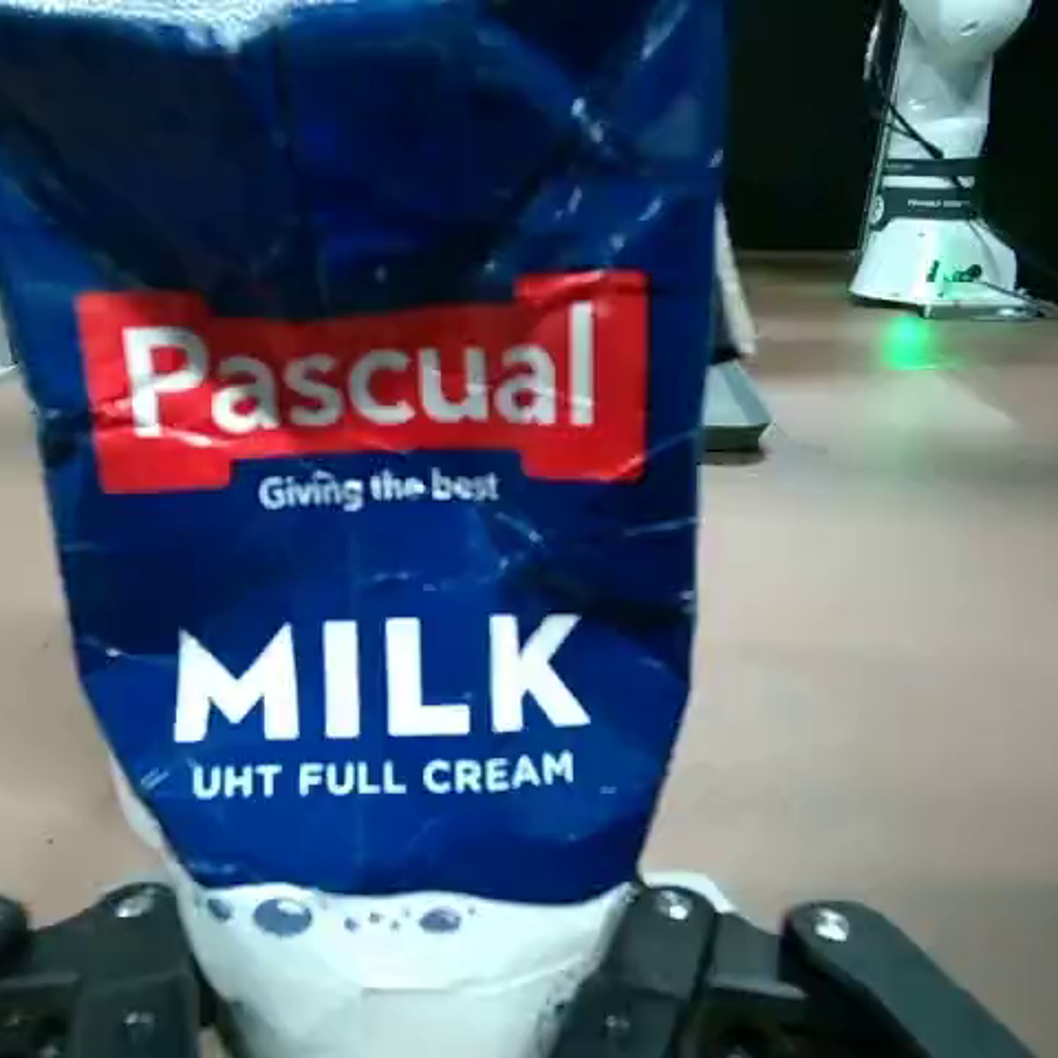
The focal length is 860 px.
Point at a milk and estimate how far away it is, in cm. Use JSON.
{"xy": [386, 549], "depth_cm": 7.7}
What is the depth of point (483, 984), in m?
0.085
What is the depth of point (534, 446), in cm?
7.5
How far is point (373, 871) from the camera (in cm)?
8.3
